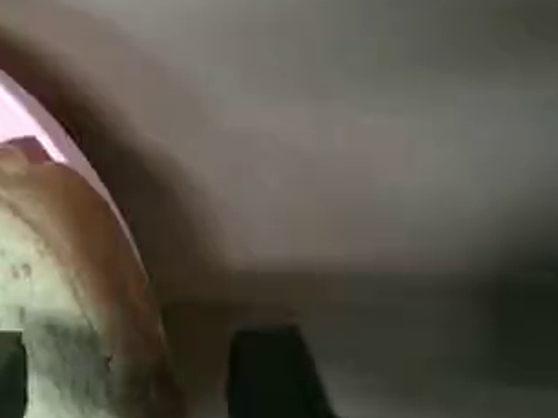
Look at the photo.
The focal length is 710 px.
For this image, determine the depth of the spot at pixel <170, 177>. Report lengths in cm. Roughly is fine. Answer in a sentence.
That's 19cm.
In this picture, how far from the camera is the spot at pixel <219, 190> (cm)? Roughly is fine. Tell me briefly.
Depth: 19cm.
Is the camera closer to the spot at pixel <172, 342> than to the spot at pixel <276, 375>?
no
Which is closest to the camera between the spot at pixel <354, 50> and the spot at pixel <123, 110>? Tell me briefly.
The spot at pixel <354, 50>, by the look of it.
Give me the range from the camera to the toast slice at <15, 316>. Report lengths in cm. Roughly is fine. Answer in a sentence.
The toast slice at <15, 316> sits about 17cm away.
The spot at pixel <53, 364> is how far from the camera (cm)? Roughly is fine. Answer in a sentence.
I'd estimate 17cm.
